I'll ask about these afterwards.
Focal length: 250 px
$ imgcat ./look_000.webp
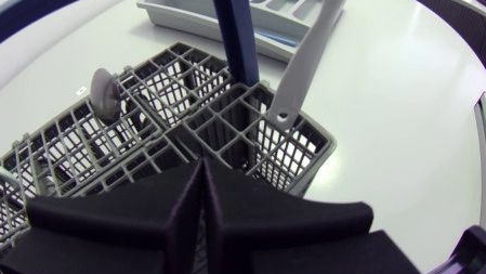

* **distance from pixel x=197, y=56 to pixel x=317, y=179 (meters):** 0.17
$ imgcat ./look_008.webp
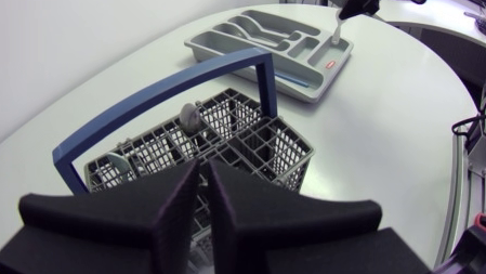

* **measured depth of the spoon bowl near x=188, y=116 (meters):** 0.27
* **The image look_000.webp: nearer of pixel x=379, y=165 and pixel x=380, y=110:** pixel x=379, y=165
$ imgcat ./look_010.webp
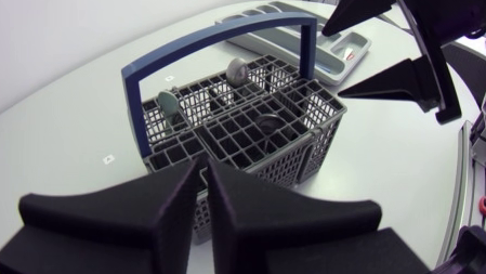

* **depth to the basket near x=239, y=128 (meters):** 0.25
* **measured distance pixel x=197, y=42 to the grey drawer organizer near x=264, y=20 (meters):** 0.07
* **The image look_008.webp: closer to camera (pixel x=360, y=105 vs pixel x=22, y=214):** pixel x=22, y=214
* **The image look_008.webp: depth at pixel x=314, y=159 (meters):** 0.39
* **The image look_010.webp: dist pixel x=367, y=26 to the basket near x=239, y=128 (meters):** 0.78
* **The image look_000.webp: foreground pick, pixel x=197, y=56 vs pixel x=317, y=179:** pixel x=197, y=56
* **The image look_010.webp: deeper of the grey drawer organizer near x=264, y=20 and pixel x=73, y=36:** pixel x=73, y=36
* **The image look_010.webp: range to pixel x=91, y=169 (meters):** 0.34
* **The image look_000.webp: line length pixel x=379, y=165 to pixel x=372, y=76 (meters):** 0.16
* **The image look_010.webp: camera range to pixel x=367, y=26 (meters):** 0.75
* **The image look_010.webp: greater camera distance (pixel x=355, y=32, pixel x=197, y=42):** pixel x=355, y=32
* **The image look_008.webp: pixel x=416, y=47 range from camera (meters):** 0.63
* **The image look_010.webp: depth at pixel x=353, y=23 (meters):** 0.19
